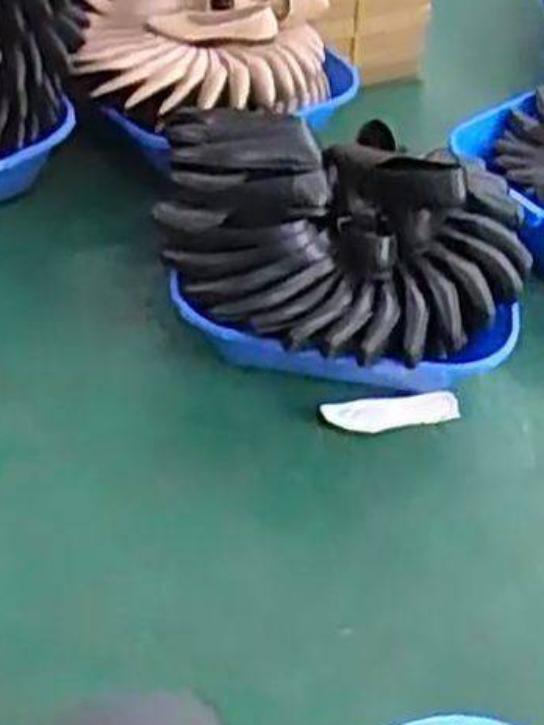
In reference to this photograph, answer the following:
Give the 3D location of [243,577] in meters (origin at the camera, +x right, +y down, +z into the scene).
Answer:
(-0.044, 0.334, 1.686)

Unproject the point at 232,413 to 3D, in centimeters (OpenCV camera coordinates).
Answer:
(-6.5, 8.5, 181.9)

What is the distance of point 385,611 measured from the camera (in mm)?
1562

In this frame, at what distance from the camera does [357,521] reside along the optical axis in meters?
1.714

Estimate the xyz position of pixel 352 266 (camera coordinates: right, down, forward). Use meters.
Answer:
(0.126, -0.149, 1.688)

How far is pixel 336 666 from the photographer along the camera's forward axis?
4.976ft

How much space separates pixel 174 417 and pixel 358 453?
0.313 metres

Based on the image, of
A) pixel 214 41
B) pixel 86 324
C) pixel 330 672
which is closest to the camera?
pixel 330 672

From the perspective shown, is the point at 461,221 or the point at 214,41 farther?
the point at 214,41

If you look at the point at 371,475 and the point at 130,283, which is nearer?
the point at 371,475

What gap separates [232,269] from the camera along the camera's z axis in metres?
1.733

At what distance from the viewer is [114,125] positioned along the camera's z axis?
216.6cm

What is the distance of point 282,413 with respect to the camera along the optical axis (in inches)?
71.22

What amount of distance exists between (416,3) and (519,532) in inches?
46.94

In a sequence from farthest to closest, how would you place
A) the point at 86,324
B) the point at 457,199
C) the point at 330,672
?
the point at 86,324 → the point at 457,199 → the point at 330,672

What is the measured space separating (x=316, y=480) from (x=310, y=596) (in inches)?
8.14

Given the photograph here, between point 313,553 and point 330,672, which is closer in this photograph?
point 330,672

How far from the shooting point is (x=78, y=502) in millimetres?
1782

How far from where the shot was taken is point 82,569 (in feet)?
5.688

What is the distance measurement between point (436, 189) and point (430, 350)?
0.253 meters

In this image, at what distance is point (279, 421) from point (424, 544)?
12.89 inches

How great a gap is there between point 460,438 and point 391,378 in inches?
5.97

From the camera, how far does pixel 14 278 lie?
2041 millimetres
